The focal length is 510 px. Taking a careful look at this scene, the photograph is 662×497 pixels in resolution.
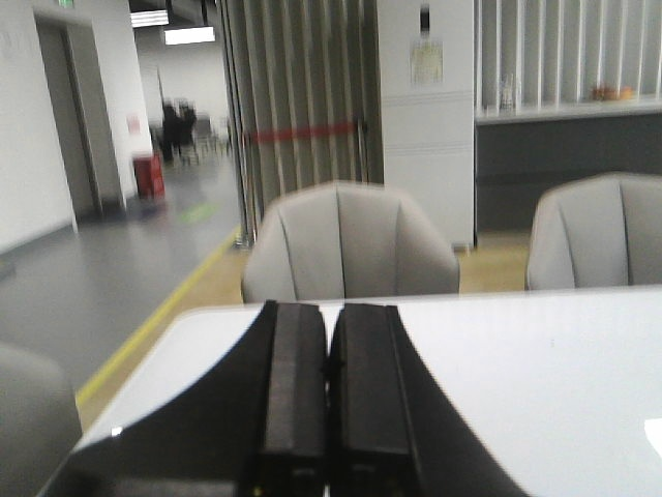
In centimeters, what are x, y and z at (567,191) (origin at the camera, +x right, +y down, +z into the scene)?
(53.1, -7.8, 115.1)

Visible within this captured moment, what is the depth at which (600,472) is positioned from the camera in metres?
0.514

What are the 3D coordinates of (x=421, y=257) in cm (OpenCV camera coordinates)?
(20.8, 7.3, 117.3)

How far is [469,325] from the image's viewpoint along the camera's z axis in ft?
2.755

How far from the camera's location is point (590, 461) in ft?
1.735

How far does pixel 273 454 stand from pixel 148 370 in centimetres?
74.7

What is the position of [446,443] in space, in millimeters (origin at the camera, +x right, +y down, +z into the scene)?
(17, 31, 74)

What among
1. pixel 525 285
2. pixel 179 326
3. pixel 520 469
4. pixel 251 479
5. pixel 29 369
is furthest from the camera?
pixel 525 285

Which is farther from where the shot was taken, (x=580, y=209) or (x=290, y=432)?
(x=580, y=209)

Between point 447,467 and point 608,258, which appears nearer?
point 447,467

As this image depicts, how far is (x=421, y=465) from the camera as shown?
0.227 feet

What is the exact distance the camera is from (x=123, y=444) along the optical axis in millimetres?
66

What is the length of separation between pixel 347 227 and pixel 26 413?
0.766 m

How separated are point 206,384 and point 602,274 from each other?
1.189m

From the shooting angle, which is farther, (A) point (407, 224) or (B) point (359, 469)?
(A) point (407, 224)

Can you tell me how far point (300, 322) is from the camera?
0.104 m

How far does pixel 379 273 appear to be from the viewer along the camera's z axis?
4.042ft

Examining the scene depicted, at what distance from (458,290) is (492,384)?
0.466 meters

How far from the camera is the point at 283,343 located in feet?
0.314

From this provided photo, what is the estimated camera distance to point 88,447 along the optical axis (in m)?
0.067

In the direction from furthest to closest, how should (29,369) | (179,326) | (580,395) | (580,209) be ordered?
1. (580,209)
2. (179,326)
3. (29,369)
4. (580,395)

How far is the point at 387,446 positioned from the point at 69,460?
41 millimetres

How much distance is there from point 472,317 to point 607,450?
0.340 m
